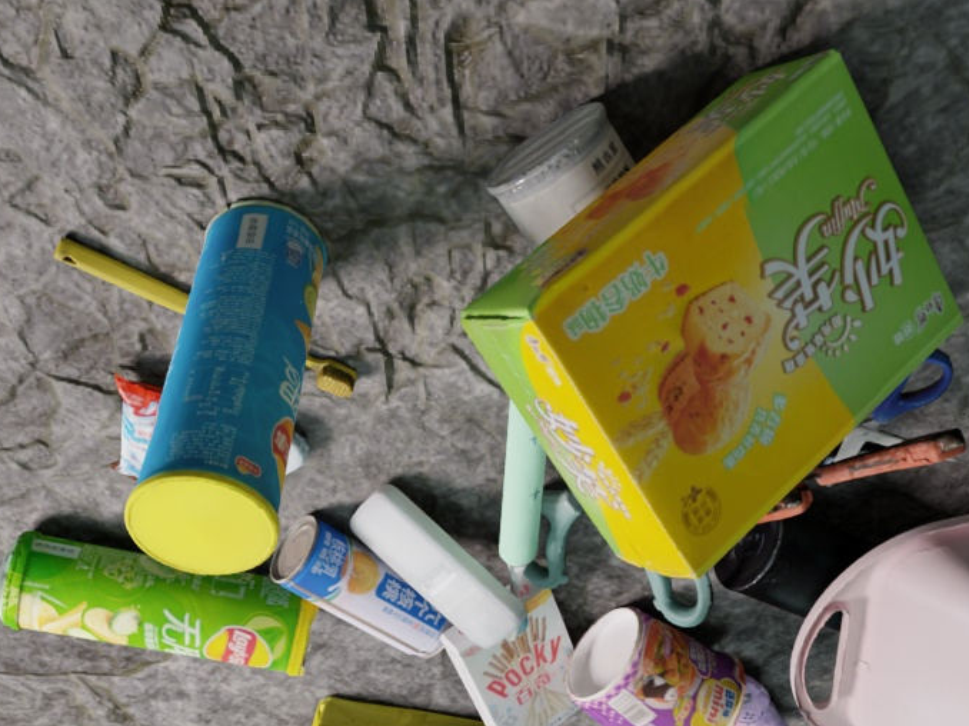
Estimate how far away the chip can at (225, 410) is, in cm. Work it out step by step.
Edge pixels: (256, 200), (192, 572)
Physical size across the line of sight: about 19.6 cm
Size in pixels = sqrt((256 - 192)^2 + (572 - 200)^2) = 377 px
Focal length: about 1310 px
Distance = focal length * physical size / size in pixels = 1310 * 19.6 / 377 = 68.1 cm
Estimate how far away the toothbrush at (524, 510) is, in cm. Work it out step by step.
Edge pixels: (527, 424), (515, 591)
Physical size across the line of sight: about 11.2 cm
Size in pixels = sqrt((527 - 515)^2 + (591 - 424)^2) = 167 px
Distance = focal length * physical size / size in pixels = 1310 * 11.2 / 167 = 87.9 cm
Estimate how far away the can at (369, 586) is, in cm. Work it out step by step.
Edge pixels: (282, 537), (444, 630)
Physical size across the line of sight: about 13.5 cm
Size in pixels = sqrt((444 - 282)^2 + (630 - 537)^2) = 187 px
Distance = focal length * physical size / size in pixels = 1310 * 13.5 / 187 = 94.6 cm
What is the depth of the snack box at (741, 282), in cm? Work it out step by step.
Edge pixels: (551, 465), (898, 178)
Physical size across the line of sight: about 21.6 cm
Size in pixels = sqrt((898 - 551)^2 + (465 - 178)^2) = 450 px
Distance = focal length * physical size / size in pixels = 1310 * 21.6 / 450 = 62.9 cm
